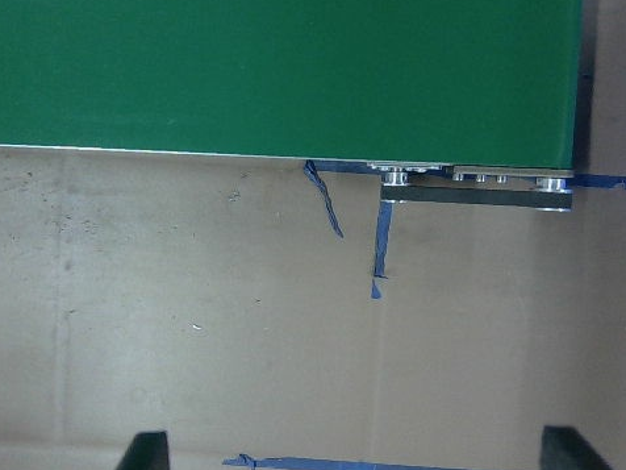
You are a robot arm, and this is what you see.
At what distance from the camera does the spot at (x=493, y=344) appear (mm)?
approx. 485 mm

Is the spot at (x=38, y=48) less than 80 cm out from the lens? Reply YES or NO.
YES

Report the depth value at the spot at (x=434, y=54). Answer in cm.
approx. 39.6 cm

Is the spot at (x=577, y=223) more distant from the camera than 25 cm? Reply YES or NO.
YES

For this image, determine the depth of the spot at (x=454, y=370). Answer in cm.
approx. 48.7 cm

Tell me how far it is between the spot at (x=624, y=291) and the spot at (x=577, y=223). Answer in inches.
approx. 2.6 in

